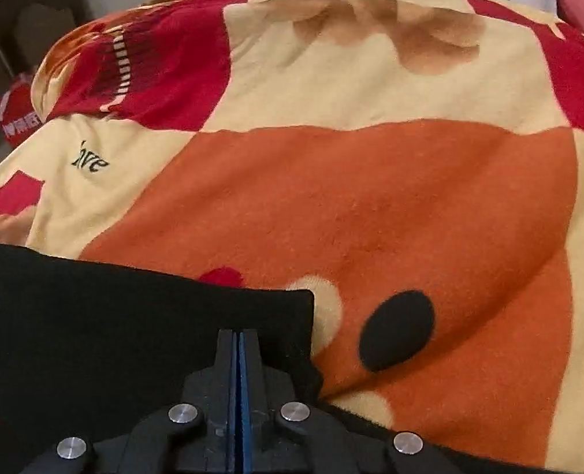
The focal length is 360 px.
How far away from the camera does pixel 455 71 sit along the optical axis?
0.20 meters

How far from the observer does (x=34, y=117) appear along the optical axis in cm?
123.2

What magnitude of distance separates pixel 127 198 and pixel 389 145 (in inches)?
6.13

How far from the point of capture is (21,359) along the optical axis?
0.391 feet

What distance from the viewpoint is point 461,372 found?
0.381 feet

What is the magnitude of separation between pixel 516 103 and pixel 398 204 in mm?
111

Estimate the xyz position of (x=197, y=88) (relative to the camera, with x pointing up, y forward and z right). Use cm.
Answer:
(12.7, 27.5, -7.6)

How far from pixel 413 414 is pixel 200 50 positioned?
30.9 cm

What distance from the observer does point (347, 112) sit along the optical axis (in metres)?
0.21

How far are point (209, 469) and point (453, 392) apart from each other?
9.2 cm

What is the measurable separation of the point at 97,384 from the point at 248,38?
26.9cm

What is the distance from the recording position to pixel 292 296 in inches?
5.22

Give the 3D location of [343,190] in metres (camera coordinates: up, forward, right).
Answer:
(0.023, 0.174, 0.026)

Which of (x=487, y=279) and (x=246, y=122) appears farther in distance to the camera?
(x=246, y=122)

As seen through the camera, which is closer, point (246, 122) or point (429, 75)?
point (429, 75)

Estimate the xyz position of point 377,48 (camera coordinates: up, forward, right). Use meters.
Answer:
(0.129, 0.218, 0.063)

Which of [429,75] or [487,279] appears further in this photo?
[429,75]

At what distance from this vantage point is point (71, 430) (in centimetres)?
10.5

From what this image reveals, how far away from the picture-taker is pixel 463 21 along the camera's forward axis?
20.3 centimetres

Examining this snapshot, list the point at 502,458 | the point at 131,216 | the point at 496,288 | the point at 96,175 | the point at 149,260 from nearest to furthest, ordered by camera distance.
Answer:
the point at 502,458 < the point at 496,288 < the point at 149,260 < the point at 131,216 < the point at 96,175

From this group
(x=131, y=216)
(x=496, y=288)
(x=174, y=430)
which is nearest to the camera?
(x=174, y=430)

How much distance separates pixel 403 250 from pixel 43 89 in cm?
58.1

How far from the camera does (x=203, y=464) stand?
6.2cm
